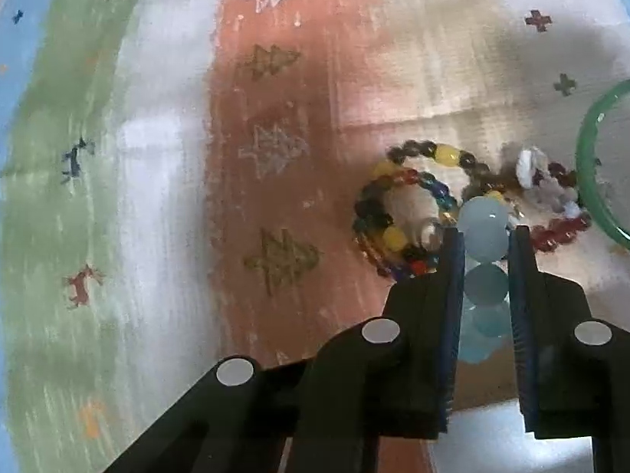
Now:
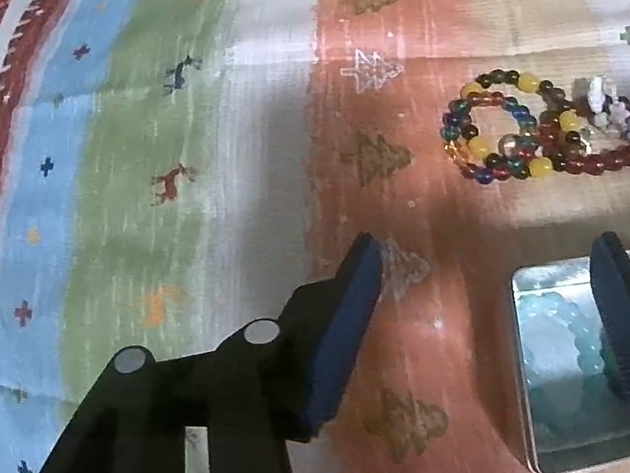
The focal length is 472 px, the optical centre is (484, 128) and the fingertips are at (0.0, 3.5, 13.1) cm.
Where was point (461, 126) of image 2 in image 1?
[373, 216]
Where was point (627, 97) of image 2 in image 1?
[561, 165]
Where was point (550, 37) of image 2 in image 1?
[474, 93]
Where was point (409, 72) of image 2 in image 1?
[314, 149]
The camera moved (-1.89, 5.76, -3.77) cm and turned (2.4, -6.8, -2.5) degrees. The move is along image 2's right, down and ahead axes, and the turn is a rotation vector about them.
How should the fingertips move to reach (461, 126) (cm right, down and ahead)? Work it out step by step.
In image 1: (373, 216)
Lens distortion: small
Without the rotation = (373, 216) rotated by (-2.4, 6.8, 2.5) degrees = (426, 231)
Shift in y = 231 - 126 = 105 px
Pixels from centre = 231 - 128 = 103 px
Depth = (focal length · move down - pixels from centre · move ahead) / shift = (472 · 5.76 - 103 · (-3.77)) / 105 = (2718.72 - (-388.31)) / 105 = 3107.03 / 105 = 29.6 cm
Right of the camera = (x - centre x) · depth / focal length = (461 - 484) · 29.6 / 472 = -1.4 cm
Down from the camera = (y - centre y) · depth / focal length = (126 - 128) · 29.6 / 472 = -0.1 cm
From the fingertips = (right, down, depth) - fingertips = (-1.4, -0.1, 29.6) - (0.0, 3.5, 13.1) = (-1.4, -3.6, 16.5) cm
Between the fingers? no
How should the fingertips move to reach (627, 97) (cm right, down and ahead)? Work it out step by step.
In image 1: (561, 165)
Lens distortion: small
Without the rotation = (561, 165) rotated by (-2.4, 6.8, 2.5) degrees = (618, 191)
Shift in y = 191 - 97 = 94 px
Pixels from centre = 191 - 128 = 63 px
Depth = (focal length · move down - pixels from centre · move ahead) / shift = (472 · 5.76 - 63 · (-3.77)) / 94 = (2718.72 - (-237.51)) / 94 = 2956.23 / 94 = 31.4 cm
Right of the camera ≈ 9.8 cm
Down from the camera ≈ -2.2 cm
From the fingertips = (right, down, depth) - fingertips = (9.8, -2.2, 31.4) - (0.0, 3.5, 13.1) = (9.8, -5.7, 18.3) cm
Between the fingers? no
